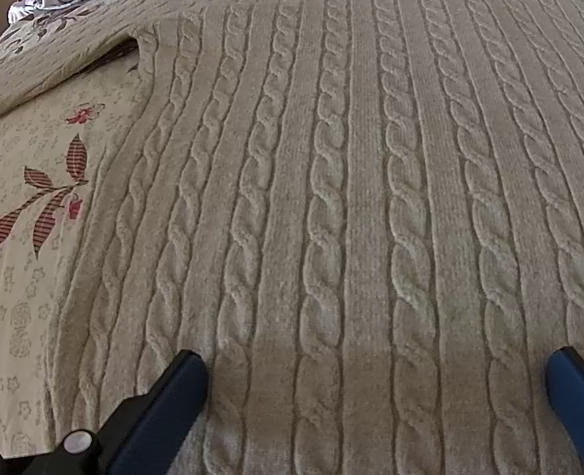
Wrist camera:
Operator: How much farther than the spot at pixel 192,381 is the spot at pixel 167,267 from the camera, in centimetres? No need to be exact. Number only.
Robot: 3
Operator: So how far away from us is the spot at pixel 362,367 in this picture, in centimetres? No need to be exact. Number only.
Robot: 11
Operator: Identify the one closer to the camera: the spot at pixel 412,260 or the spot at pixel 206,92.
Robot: spot at pixel 412,260
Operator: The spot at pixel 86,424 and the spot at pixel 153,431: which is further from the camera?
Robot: spot at pixel 86,424
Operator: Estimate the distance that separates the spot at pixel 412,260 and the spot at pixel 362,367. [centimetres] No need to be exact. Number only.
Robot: 4
